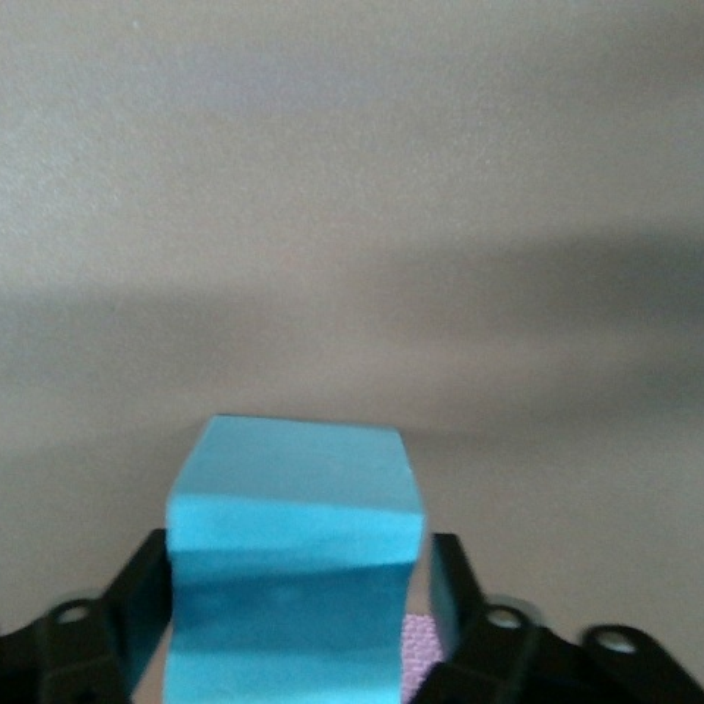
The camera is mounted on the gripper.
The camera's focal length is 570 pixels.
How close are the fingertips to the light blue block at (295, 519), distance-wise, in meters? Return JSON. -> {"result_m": 0.046}
